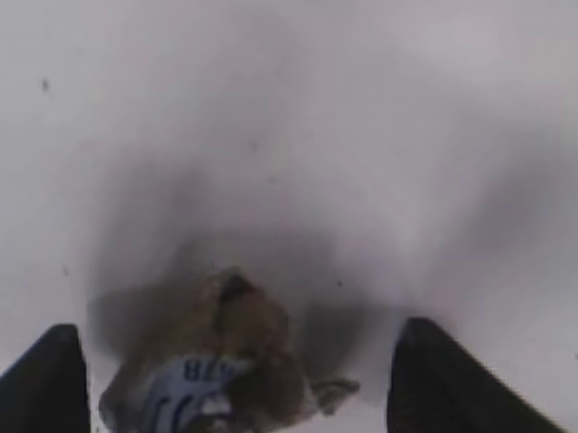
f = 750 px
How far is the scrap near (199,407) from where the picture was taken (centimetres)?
The depth is 10.2 centimetres.
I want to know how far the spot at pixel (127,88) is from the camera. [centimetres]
10.7 centimetres from the camera.
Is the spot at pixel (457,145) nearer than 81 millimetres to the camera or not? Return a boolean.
false
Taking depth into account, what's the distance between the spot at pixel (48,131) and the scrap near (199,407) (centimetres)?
Just about 4.5 centimetres.
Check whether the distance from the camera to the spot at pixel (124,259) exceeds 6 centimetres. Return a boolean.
true
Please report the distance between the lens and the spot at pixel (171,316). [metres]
It's 0.121 metres away.
